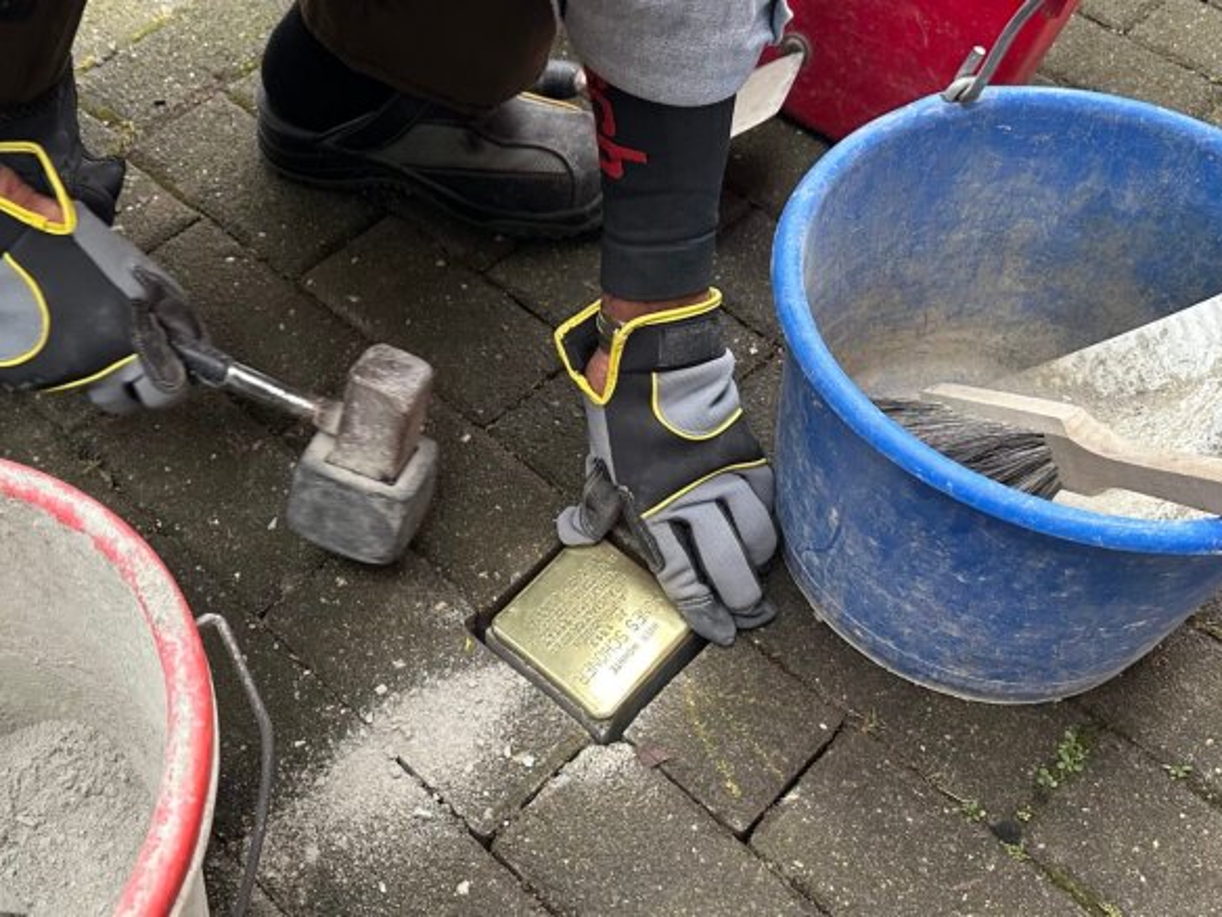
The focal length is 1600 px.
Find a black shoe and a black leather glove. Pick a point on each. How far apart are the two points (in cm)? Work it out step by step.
Black shoe: pixel (455, 162), depth ~ 106.7 cm
Black leather glove: pixel (15, 260), depth ~ 81.1 cm
Offset in the image plane ~ 23.7 cm
Depth offset = 106.7 - 81.1 = 25.6 cm
Straight-line distance = sqrt(offset in the image plane**2 + depth offset**2) = sqrt(23.7**2 + 25.6**2) = 34.9 cm
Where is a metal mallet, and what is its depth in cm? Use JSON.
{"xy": [350, 449], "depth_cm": 84.4}
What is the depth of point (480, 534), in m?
0.941
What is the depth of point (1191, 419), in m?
0.822
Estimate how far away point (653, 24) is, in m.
0.765
